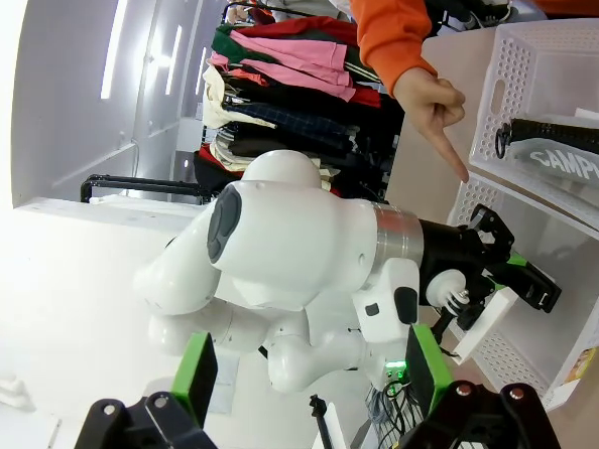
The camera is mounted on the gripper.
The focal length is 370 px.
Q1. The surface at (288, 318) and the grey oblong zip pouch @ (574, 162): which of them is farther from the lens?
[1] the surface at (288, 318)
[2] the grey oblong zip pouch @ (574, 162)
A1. [1] the surface at (288, 318)

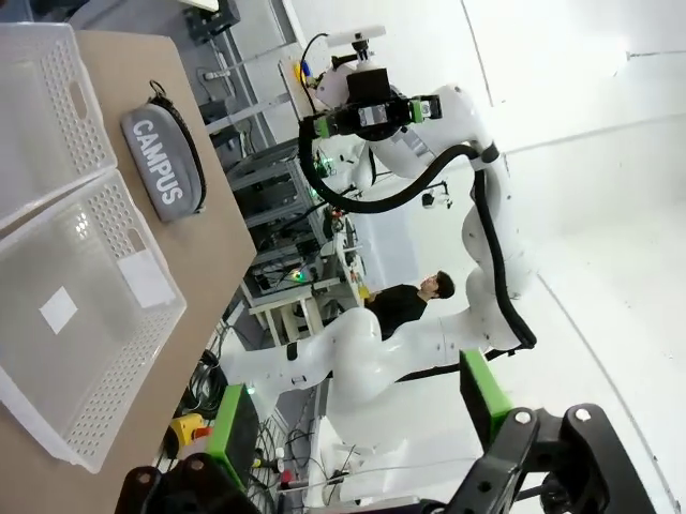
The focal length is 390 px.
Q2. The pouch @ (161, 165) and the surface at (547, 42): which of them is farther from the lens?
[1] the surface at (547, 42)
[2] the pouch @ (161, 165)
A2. [1] the surface at (547, 42)

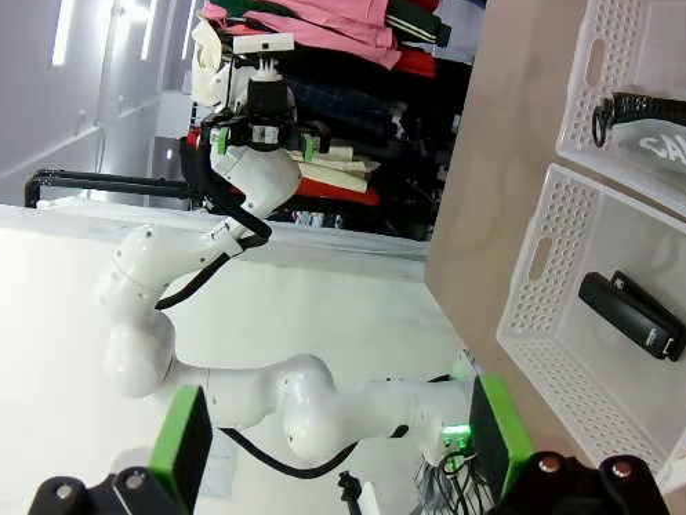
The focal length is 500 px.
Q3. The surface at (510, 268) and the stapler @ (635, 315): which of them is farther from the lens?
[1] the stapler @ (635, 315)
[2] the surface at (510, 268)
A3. [2] the surface at (510, 268)

